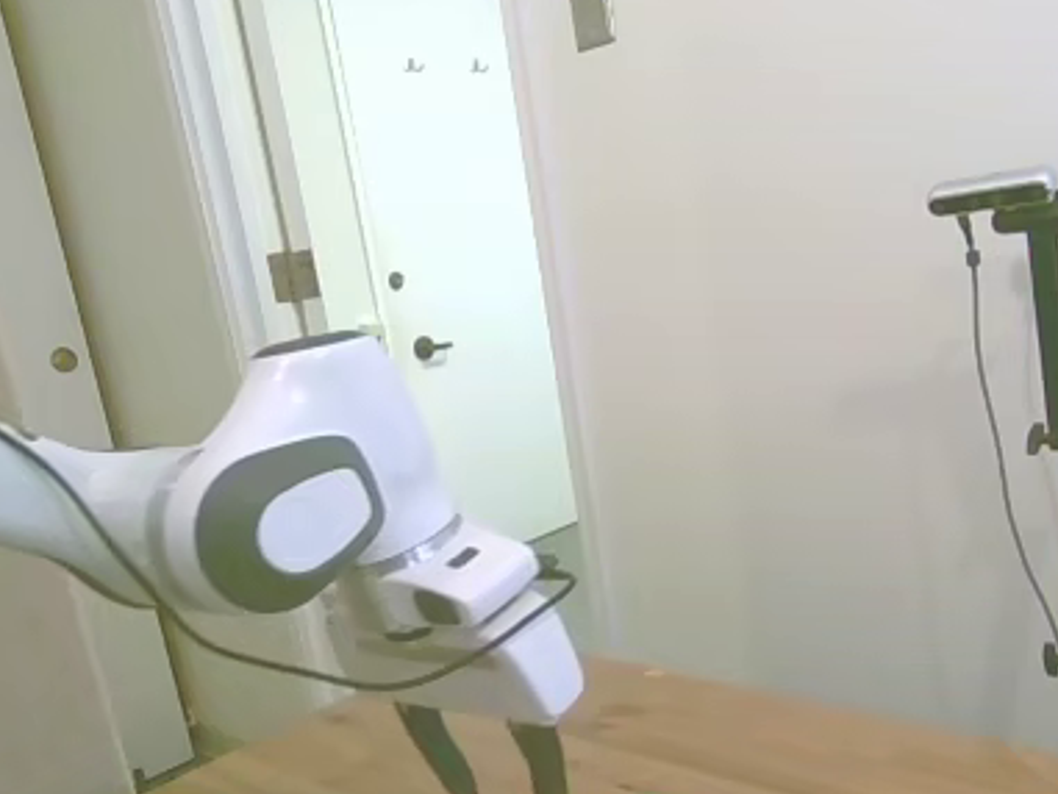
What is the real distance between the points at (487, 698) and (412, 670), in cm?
6.6
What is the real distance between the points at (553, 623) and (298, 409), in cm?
19.4
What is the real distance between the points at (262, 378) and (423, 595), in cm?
15.2
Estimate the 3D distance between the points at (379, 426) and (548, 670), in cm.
17.5
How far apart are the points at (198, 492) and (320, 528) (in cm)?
6.3
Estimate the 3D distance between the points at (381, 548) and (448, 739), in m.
0.192
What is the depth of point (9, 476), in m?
0.574
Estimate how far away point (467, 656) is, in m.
0.683
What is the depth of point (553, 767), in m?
0.725
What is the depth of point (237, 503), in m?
0.554
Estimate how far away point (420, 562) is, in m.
0.654
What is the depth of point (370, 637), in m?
0.737
